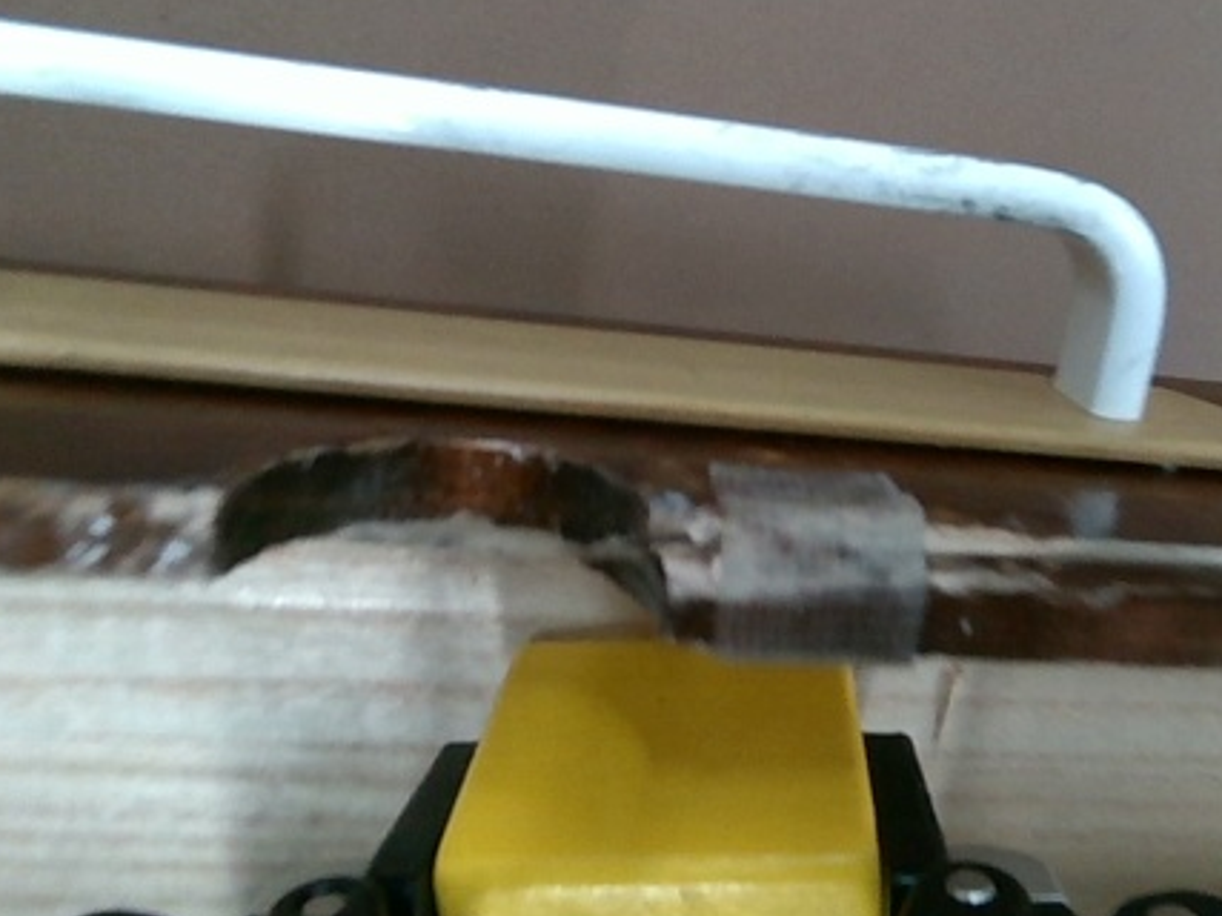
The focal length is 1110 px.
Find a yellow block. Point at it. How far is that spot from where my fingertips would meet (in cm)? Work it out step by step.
Where the fingertips would meet: pixel (675, 788), depth ~ 16.4 cm
Yellow block: pixel (662, 865), depth ~ 11.8 cm
Ahead = object depth - fingertip depth = 11.8 - 16.4 = -4.6 cm
Right of the fingertips ~ 0.2 cm
Down from the fingertips ~ -0.8 cm
Straight-line distance = sqrt(ahead**2 + right**2 + down**2) = sqrt((-4.6)**2 + 0.2**2 + (-0.8)**2) = 4.7 cm
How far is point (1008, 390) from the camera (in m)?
0.15
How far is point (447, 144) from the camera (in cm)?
11.9
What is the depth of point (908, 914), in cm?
11.1
